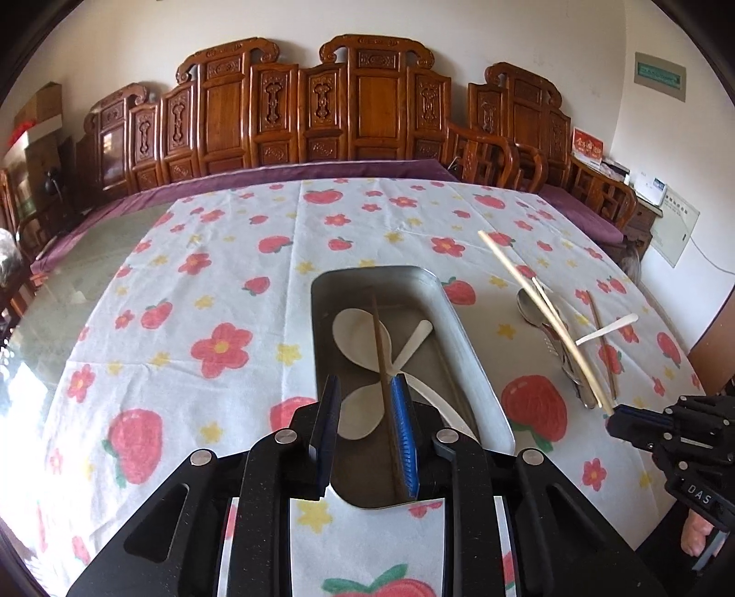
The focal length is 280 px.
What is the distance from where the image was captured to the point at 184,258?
14.60 inches

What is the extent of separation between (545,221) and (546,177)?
0.334 metres

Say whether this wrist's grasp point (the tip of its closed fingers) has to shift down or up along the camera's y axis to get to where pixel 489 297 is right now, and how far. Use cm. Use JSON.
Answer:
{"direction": "up", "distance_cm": 5.4}

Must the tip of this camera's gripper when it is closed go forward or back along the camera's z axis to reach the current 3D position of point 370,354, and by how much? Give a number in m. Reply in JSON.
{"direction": "forward", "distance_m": 0.108}

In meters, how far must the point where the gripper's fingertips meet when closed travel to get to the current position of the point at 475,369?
0.109

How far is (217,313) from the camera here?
0.294m

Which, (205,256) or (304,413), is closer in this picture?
(304,413)

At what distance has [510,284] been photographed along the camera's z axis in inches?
14.10

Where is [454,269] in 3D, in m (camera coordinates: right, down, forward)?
(0.120, -0.059, 0.373)

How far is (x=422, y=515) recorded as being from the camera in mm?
164

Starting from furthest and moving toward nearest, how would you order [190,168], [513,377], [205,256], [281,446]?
[190,168] → [205,256] → [513,377] → [281,446]

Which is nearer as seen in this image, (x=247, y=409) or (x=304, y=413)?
(x=304, y=413)

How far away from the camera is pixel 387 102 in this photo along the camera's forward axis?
100.6 cm

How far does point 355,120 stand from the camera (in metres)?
1.038

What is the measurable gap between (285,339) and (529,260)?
1.304 ft

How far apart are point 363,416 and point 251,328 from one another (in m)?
0.152

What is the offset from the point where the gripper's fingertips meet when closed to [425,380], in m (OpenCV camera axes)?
(0.053, 0.026, 0.116)

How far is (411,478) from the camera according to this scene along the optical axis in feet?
0.235

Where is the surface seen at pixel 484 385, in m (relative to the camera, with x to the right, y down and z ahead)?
(0.086, 0.053, 0.189)

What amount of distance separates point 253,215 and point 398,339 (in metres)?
0.372

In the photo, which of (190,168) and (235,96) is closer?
(235,96)

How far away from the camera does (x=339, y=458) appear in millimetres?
193

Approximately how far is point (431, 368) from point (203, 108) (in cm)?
142.9

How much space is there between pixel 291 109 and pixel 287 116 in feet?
0.126

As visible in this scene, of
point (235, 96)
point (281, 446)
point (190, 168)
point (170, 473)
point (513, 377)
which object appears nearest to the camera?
point (281, 446)

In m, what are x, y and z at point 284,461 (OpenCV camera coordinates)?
(-0.024, 0.043, 0.071)

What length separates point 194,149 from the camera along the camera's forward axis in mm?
976
